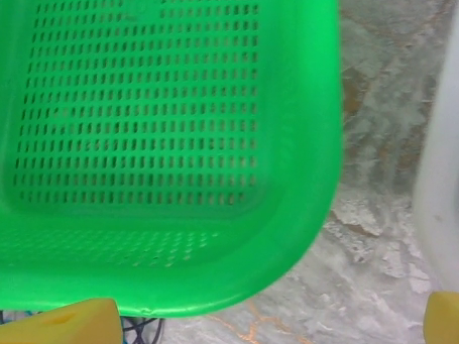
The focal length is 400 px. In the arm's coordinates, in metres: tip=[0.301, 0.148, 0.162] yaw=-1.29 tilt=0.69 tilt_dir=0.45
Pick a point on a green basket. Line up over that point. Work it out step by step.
Green basket: at (141, 88)
Going straight down, the gripper lands at: (305, 281)
Offset right in the picture ≈ -0.105 m
Offset up in the picture ≈ 0.126 m
Picture right, in the arm's axes = (cos(yaw), sin(yaw)) = (cos(-1.29), sin(-1.29)) = (0.277, -0.961)
Picture up, in the arm's axes = (-sin(yaw), cos(yaw)) = (0.961, 0.277)
Move = offset right · picture right + offset up · picture up = -0.105 · (0.277, -0.961) + 0.126 · (0.961, 0.277) = (0.092, 0.136) m
Target = tip + move = (0.301, 0.148) + (0.092, 0.136) = (0.393, 0.284) m
Length of the move = √(0.092² + 0.136²) = 0.164 m
Lined up before moving (within 0.02 m)? 0.164 ≥ 0.02, so no
